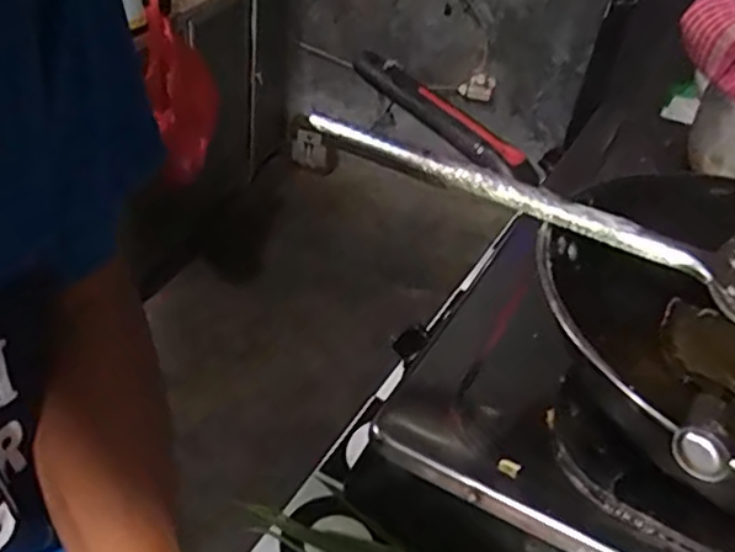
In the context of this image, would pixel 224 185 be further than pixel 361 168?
No

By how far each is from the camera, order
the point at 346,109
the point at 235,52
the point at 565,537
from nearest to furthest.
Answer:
the point at 565,537, the point at 235,52, the point at 346,109

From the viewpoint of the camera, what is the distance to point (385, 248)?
2135 millimetres

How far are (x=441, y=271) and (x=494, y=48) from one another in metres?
0.616

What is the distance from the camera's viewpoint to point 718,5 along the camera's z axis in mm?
591

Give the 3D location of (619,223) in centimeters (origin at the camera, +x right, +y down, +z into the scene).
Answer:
(15.5, -3.2, 44.2)

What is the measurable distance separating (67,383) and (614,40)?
1.216 meters

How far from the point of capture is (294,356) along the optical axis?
1810 millimetres

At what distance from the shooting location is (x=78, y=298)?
1.109 feet

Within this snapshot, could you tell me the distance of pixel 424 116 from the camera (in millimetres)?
512

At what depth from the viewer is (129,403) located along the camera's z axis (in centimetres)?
34.0

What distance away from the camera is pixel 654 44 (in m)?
1.225

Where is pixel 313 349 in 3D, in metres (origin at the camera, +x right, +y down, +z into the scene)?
(-0.140, 0.188, 1.825)

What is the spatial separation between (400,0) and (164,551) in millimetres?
1755

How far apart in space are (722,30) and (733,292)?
0.290 metres

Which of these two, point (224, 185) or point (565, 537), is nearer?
point (565, 537)

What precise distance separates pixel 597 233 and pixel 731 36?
272 mm

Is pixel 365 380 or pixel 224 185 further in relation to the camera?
pixel 224 185

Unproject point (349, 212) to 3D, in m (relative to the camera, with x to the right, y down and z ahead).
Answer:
(-0.059, -0.199, 2.224)

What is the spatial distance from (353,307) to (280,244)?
333 mm

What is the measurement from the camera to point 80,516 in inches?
12.96

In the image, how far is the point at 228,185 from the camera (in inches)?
79.84

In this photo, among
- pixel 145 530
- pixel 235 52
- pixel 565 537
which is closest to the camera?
pixel 145 530
